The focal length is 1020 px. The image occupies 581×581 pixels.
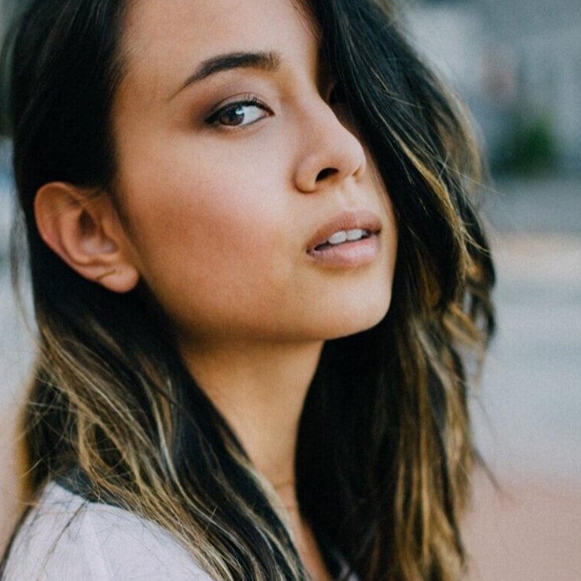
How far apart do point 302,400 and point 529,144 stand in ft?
83.4

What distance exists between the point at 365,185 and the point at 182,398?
394 millimetres

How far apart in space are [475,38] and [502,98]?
1798mm

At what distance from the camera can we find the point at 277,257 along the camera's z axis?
4.47 feet

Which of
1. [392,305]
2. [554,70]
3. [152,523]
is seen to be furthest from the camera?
[554,70]

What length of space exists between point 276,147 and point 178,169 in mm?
133

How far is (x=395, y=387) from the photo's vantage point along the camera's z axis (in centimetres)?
185

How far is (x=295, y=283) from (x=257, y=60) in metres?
0.30

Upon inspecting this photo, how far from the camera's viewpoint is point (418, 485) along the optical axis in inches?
72.3

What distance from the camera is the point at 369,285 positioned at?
144 centimetres

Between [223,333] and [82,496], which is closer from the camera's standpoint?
[82,496]

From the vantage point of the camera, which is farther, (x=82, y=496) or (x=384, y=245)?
(x=384, y=245)

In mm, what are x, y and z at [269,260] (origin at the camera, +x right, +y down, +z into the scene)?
(-28, -39, 1362)

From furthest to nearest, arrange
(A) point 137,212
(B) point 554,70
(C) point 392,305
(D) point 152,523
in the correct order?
(B) point 554,70
(C) point 392,305
(A) point 137,212
(D) point 152,523

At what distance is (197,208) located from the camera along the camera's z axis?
52.7 inches

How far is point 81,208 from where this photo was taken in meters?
1.46

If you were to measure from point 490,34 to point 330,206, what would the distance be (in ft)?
131

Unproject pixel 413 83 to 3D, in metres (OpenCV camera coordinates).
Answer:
(0.20, -0.34, 1.69)

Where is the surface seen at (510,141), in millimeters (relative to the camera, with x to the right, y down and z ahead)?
(5580, -3805, 26586)

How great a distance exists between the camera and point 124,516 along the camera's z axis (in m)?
1.14

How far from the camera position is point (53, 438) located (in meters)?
1.47

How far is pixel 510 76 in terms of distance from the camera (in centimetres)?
3447

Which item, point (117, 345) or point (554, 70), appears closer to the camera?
point (117, 345)
